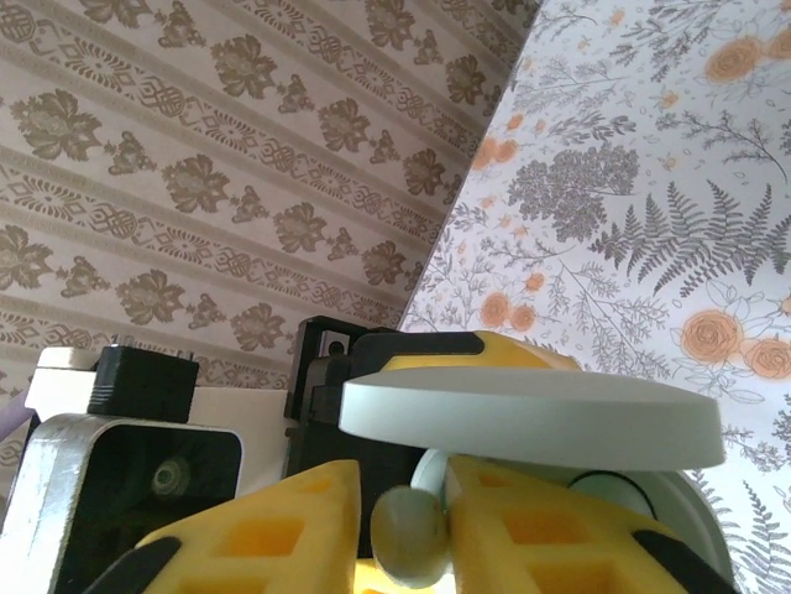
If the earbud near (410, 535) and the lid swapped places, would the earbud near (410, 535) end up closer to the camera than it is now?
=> Yes
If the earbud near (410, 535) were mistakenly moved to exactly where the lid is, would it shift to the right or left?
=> Right
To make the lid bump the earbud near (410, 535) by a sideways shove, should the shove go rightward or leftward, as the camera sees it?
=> Leftward
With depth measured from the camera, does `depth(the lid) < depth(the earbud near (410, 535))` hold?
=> Yes
